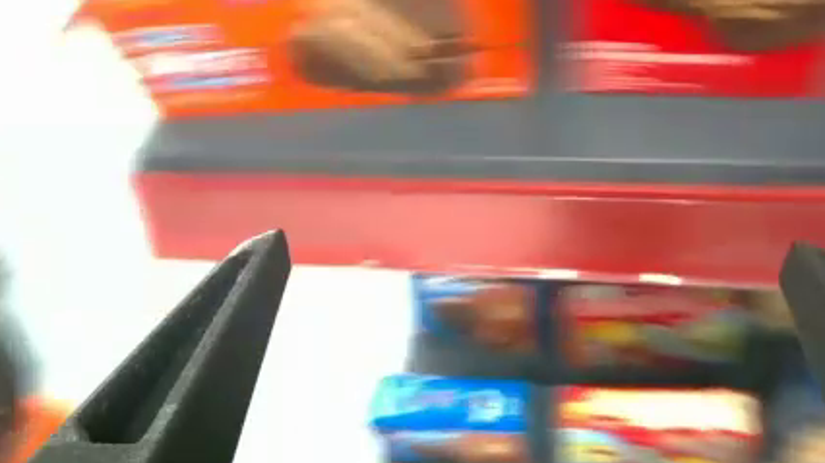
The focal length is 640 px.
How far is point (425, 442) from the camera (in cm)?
60.3
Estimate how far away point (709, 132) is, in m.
0.24
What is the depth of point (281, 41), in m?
0.25
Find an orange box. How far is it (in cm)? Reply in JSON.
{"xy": [258, 24], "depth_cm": 24.3}
